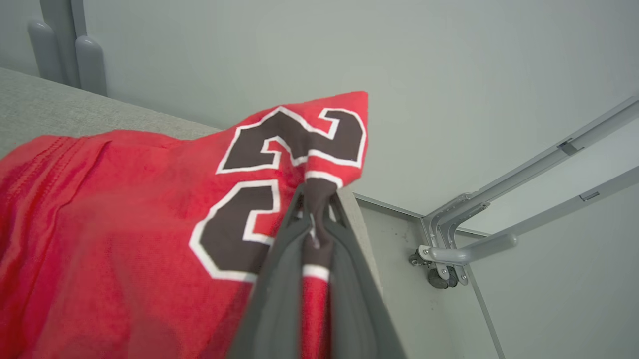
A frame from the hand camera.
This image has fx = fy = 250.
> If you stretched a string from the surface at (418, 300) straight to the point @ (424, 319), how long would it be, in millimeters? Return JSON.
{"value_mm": 50}
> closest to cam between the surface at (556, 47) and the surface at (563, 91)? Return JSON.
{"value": "surface at (556, 47)"}
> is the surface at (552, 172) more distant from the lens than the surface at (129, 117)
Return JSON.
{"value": true}
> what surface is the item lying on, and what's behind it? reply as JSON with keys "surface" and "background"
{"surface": "flat grey top", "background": "pale grey-white panels"}
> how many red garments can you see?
just one
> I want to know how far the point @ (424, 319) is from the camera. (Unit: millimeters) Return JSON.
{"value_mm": 655}
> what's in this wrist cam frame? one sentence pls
A gripper's dark fingers are pinching a red garment with black and white lettering or numbers, over a grey surface with pale panels and a caster-wheeled metal frame behind it.
